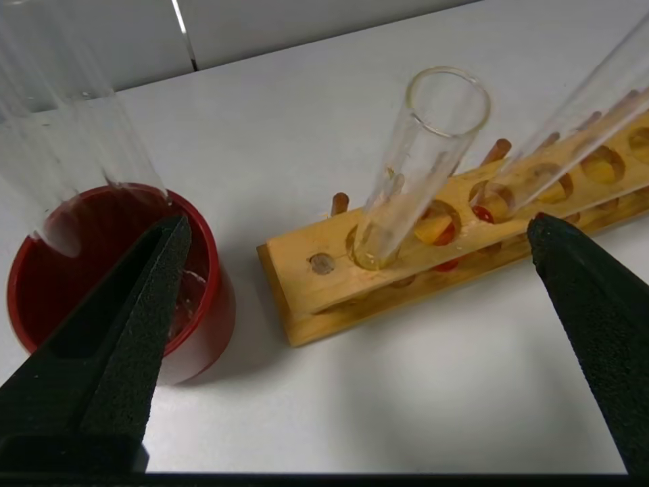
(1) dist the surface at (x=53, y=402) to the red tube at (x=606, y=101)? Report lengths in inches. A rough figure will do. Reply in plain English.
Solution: The distance is about 6 in.
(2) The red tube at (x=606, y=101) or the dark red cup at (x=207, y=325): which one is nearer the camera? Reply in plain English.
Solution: The red tube, it seems.
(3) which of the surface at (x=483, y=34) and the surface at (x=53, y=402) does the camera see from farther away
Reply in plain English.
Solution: The surface at (x=483, y=34) is further away.
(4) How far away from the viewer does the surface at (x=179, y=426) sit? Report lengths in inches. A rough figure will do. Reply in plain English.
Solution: Somewhere near 9 in.
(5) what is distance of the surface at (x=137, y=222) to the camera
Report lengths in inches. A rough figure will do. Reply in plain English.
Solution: Close to 8 in.
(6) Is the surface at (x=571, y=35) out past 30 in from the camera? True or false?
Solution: false
